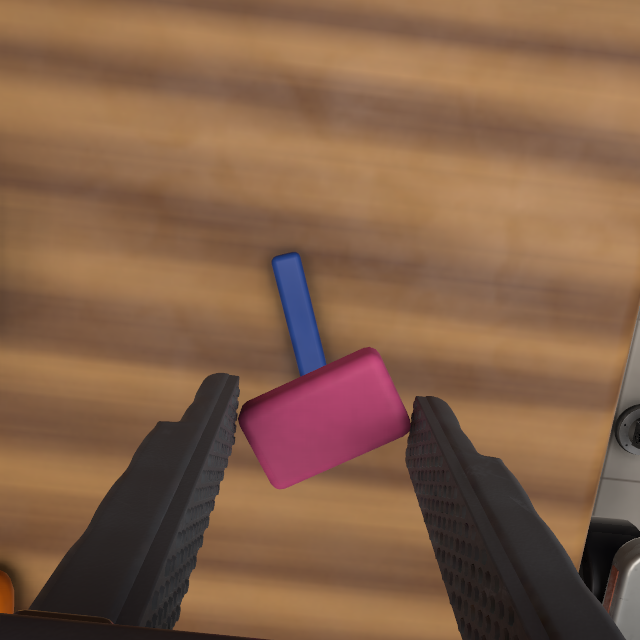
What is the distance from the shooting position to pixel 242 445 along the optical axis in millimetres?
313

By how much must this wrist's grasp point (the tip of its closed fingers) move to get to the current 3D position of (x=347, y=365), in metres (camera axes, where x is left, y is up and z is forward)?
(-0.007, 0.019, -0.015)

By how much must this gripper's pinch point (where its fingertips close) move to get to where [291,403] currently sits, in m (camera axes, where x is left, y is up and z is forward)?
(0.010, 0.007, -0.015)

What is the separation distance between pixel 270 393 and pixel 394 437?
0.138ft

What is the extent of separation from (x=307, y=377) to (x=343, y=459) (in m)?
0.028

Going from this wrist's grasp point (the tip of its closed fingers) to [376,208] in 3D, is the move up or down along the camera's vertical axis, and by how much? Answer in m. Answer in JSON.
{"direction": "up", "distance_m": 0.086}

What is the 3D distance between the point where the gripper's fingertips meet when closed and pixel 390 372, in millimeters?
106

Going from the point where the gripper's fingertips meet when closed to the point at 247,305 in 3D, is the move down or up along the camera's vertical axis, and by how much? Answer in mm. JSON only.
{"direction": "up", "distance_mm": 40}

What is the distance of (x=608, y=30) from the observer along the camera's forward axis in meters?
0.274

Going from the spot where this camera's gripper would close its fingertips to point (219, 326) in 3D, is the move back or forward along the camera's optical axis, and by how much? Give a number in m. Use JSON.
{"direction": "forward", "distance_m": 0.094}

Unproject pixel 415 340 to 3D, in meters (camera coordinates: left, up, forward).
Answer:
(-0.047, -0.010, 0.303)

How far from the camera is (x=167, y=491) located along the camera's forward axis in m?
0.122

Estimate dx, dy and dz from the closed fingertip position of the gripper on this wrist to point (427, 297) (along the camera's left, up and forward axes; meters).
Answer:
(-0.051, 0.044, 0.093)

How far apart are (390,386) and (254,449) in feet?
0.156

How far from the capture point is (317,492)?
12.57 inches

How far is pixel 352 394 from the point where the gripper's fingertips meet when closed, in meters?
0.021

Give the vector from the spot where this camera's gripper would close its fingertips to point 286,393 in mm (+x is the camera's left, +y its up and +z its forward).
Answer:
(12, 10, -14)

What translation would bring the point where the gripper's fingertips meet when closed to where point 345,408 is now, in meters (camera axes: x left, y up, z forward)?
(-0.007, 0.006, -0.015)

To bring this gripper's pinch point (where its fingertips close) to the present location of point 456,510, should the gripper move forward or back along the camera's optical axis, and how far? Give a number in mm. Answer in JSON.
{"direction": "back", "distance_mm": 67}

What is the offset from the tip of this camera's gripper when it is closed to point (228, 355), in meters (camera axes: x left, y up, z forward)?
(0.046, 0.016, 0.098)
